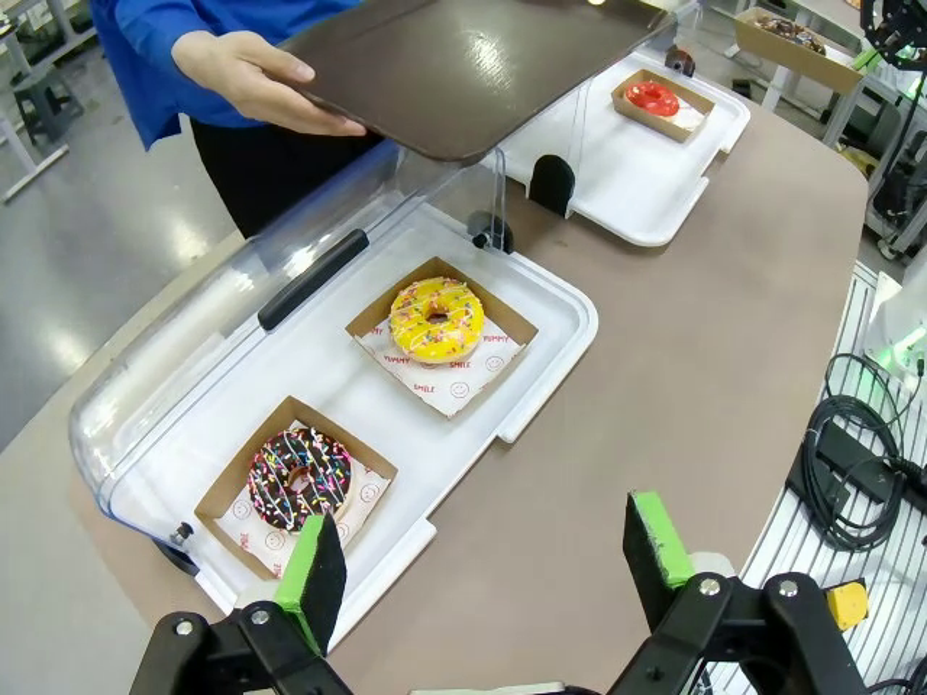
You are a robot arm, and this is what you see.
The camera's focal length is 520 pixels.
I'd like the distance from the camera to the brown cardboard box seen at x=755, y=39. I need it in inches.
16.0 inches
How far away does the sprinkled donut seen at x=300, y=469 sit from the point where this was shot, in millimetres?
421 millimetres
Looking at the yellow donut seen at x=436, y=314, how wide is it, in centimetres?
9.0 centimetres
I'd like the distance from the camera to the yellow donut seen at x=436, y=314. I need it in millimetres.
517 millimetres
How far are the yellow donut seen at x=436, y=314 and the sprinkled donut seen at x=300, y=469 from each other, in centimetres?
20.0 centimetres
